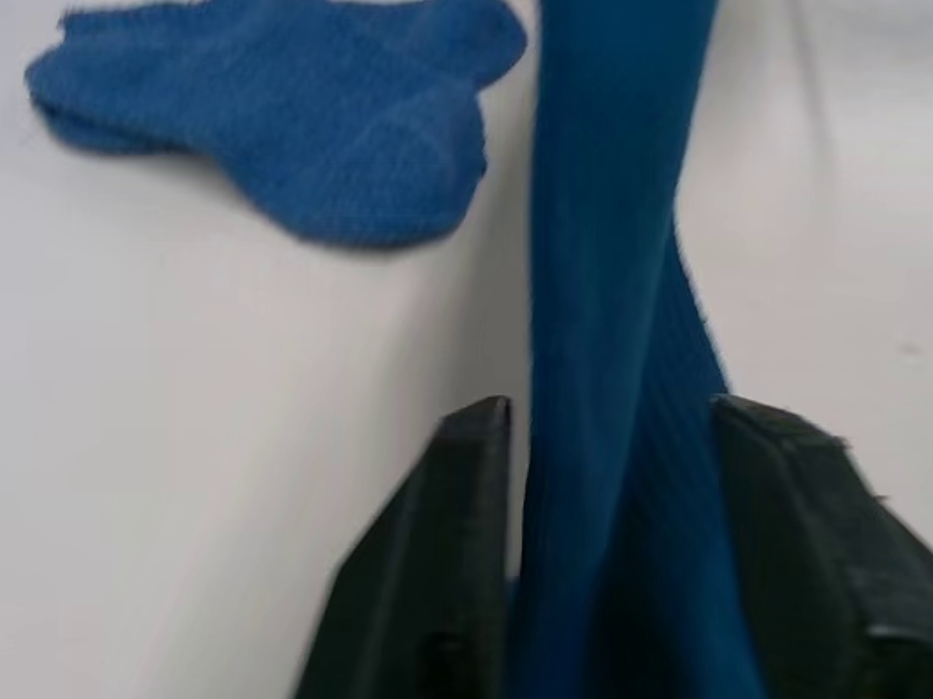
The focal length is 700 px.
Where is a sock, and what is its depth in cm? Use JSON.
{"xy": [332, 122], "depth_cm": 21.7}
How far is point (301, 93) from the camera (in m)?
0.219
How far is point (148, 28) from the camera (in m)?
0.240
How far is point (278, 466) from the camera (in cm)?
16.4
